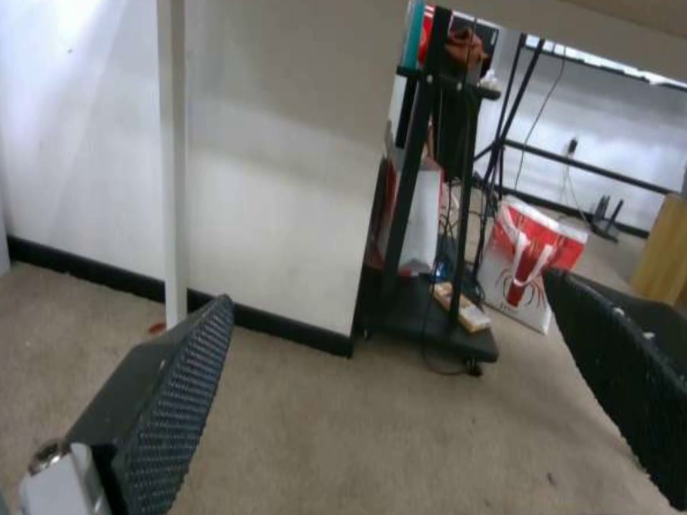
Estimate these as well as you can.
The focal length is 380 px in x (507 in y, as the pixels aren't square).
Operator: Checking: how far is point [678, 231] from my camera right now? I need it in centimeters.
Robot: 170.4cm, roughly.
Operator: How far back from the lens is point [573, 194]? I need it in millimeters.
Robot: Depth: 2720mm.
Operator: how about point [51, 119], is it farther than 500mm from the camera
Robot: Yes
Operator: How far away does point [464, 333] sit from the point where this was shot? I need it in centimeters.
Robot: Roughly 102.9cm.
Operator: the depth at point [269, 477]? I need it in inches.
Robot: 26.5in.
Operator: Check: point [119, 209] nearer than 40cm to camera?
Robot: No
